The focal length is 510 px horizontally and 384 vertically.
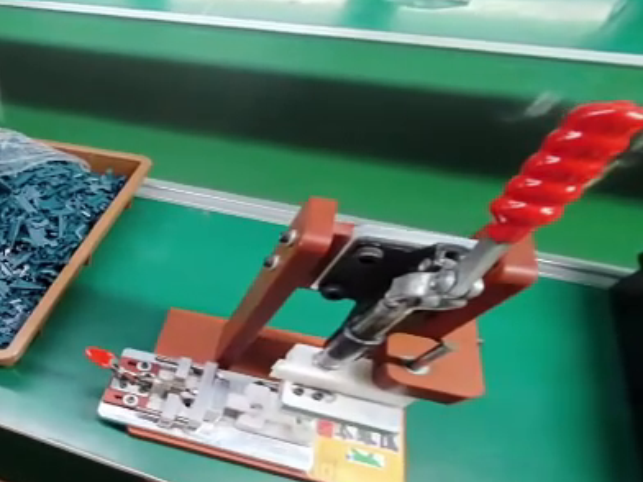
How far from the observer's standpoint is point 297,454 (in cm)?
41.2

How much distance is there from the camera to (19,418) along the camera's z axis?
0.370 m

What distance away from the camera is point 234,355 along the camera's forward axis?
0.430 metres

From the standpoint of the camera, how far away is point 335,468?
422 mm

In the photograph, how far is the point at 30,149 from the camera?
52.4cm

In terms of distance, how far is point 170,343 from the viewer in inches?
18.09

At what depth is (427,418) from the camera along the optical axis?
54.5 centimetres

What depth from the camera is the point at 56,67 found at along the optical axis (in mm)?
1236

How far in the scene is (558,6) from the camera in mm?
1554
